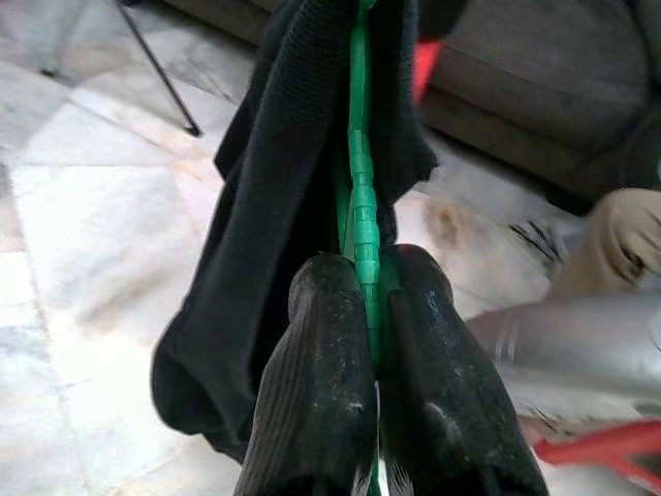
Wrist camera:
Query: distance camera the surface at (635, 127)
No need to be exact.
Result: It's roughly 101 centimetres from the lens.
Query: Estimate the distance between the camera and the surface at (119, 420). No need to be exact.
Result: I'd say 72 centimetres.
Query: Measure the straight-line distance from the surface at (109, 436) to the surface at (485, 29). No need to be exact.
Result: Just about 113 centimetres.
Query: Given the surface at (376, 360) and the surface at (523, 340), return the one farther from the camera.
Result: The surface at (523, 340) is further away.
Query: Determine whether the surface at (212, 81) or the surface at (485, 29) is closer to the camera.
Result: The surface at (485, 29) is closer to the camera.
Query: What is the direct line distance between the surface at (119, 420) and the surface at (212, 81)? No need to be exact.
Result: Roughly 95 centimetres in a straight line.
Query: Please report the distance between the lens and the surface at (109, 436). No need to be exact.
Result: Maybe 71 centimetres.
